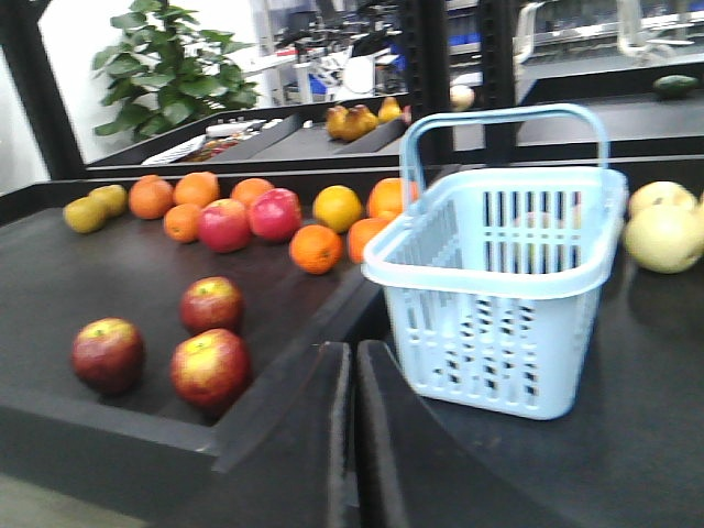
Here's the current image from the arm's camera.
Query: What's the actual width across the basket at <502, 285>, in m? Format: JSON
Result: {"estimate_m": 0.208}
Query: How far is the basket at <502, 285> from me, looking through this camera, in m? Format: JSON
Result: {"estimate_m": 0.405}
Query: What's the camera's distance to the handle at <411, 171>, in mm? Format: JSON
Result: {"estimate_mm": 556}
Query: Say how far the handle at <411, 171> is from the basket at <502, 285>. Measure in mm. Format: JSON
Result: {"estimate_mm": 192}
